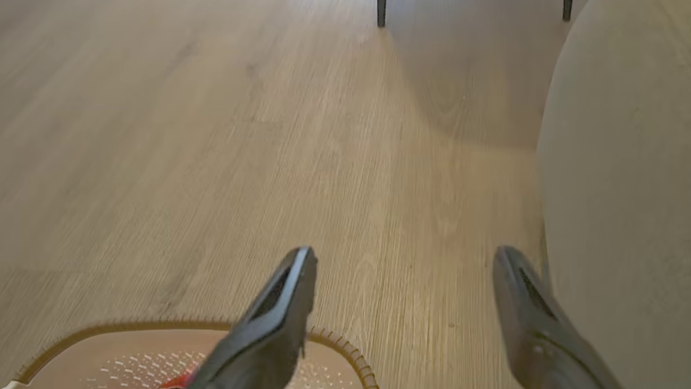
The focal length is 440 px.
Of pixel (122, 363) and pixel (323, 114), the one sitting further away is pixel (323, 114).
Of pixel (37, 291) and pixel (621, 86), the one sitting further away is pixel (37, 291).
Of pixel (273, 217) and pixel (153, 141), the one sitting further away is pixel (153, 141).
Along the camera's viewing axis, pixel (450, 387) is 0.454 m out.
